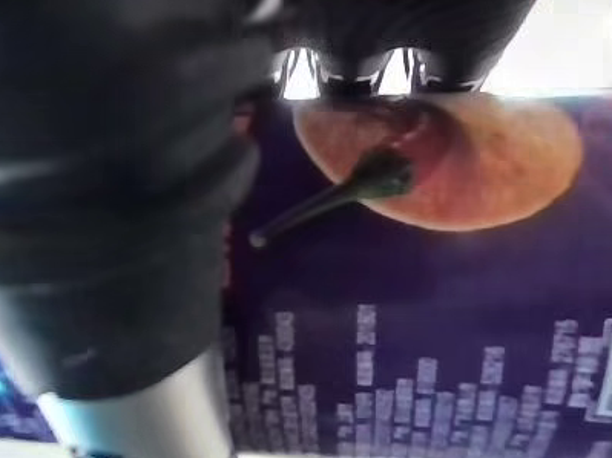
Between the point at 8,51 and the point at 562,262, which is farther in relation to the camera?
the point at 562,262

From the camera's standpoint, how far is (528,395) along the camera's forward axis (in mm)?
80

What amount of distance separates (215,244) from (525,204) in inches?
2.01

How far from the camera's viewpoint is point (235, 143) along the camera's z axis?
0.061 m

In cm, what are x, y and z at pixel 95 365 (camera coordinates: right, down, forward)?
(-2.8, 1.8, 5.9)

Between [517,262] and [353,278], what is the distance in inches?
1.03

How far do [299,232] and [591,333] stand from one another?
50 mm

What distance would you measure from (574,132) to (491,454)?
5.8 centimetres

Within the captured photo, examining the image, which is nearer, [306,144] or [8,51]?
[8,51]

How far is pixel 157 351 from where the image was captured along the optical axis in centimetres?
6.0

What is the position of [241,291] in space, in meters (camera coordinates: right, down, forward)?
(-0.011, 0.011, 0.079)

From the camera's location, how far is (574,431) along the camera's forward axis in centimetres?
8.2

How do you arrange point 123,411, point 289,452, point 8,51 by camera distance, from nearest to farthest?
point 8,51 < point 123,411 < point 289,452

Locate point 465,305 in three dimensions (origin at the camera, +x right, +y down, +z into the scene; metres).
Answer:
(0.026, 0.013, 0.078)

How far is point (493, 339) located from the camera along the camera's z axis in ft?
0.257

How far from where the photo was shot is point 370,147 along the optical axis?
0.082 m

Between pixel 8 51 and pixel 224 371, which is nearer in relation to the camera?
pixel 8 51

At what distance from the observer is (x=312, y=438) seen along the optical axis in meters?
0.086

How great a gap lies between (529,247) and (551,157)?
0.052 ft

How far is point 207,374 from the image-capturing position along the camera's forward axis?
6.9cm

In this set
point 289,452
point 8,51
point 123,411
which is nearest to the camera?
point 8,51

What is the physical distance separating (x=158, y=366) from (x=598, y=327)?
0.228ft

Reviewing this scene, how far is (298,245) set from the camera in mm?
79
